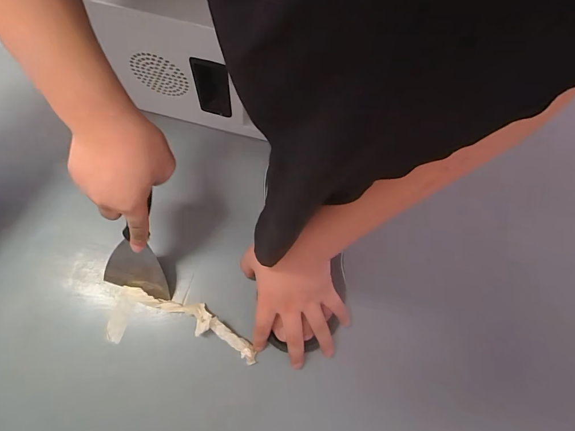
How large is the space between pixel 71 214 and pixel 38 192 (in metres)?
0.058

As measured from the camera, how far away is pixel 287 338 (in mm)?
399

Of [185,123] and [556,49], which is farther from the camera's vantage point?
[185,123]

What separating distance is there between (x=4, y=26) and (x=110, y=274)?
0.306 m

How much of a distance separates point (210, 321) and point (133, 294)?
113mm

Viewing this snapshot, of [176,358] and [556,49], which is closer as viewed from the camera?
[556,49]

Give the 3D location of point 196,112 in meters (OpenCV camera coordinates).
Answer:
(-0.137, -0.152, 0.485)

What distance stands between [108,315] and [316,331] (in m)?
0.274

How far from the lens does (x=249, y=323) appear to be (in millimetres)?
431

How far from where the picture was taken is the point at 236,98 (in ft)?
1.441

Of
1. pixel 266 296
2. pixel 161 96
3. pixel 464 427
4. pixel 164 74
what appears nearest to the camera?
pixel 266 296

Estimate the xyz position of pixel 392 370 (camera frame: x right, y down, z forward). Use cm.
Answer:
(23.2, 35.0, 78.6)

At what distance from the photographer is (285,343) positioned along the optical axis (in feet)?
1.339

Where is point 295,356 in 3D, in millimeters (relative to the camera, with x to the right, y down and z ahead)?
(7, 170, 409)

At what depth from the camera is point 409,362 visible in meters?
0.749

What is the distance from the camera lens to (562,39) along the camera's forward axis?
0.106 metres

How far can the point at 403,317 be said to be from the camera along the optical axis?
2.384ft

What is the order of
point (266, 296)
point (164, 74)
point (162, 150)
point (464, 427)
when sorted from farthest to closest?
point (464, 427) → point (164, 74) → point (266, 296) → point (162, 150)

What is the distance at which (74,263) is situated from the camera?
43.2 cm

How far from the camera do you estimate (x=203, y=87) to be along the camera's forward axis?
0.428 m

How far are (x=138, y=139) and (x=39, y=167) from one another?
0.255 m

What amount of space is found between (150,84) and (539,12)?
43.5 cm

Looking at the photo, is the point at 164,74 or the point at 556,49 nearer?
the point at 556,49
